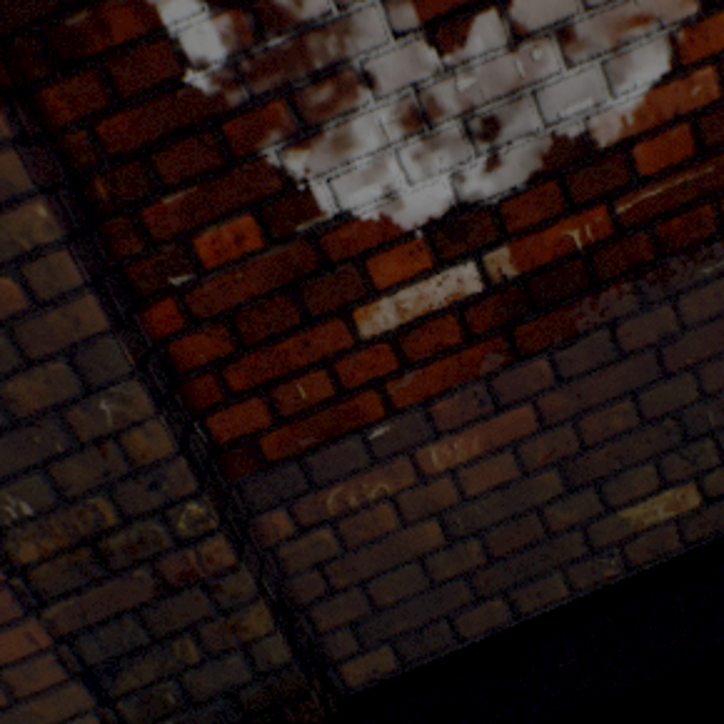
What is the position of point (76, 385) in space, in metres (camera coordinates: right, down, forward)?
(-0.54, 0.05, 1.59)

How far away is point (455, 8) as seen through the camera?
5.27 ft

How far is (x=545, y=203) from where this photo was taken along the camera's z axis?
1.72m

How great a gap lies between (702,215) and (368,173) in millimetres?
756

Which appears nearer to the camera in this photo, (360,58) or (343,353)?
(360,58)

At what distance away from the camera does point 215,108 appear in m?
1.65

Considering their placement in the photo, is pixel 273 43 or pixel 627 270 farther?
pixel 627 270

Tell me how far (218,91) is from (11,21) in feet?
1.29

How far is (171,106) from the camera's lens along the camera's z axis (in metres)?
1.64

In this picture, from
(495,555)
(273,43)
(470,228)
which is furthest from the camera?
(495,555)

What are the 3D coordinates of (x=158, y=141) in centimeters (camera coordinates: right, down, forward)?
(-40, -44, 166)

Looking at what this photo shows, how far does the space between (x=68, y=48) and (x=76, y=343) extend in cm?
57

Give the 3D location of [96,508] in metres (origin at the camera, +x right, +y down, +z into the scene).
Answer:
(-0.53, 0.30, 1.67)

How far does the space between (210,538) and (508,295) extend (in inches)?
32.6

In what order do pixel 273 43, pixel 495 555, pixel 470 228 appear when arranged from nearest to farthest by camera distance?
pixel 273 43
pixel 470 228
pixel 495 555

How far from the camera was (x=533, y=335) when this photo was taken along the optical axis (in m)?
1.80

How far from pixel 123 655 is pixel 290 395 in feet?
2.18

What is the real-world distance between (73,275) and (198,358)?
1.14ft

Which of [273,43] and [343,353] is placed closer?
[273,43]

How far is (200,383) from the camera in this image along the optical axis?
180 centimetres

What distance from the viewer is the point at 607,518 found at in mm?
1943

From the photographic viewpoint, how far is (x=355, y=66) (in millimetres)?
1632

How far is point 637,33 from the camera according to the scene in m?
1.63
